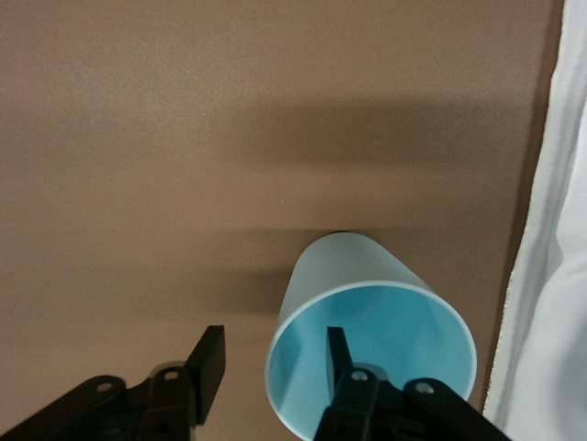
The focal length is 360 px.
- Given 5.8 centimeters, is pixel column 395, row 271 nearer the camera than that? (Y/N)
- N
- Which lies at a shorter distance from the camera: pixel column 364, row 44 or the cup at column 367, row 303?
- pixel column 364, row 44
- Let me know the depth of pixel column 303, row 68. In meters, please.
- approx. 0.172 meters
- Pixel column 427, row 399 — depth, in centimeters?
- approx. 10.2 centimeters
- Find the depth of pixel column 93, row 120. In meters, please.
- approx. 0.177 meters
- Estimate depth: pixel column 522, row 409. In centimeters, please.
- approx. 23.0 centimeters
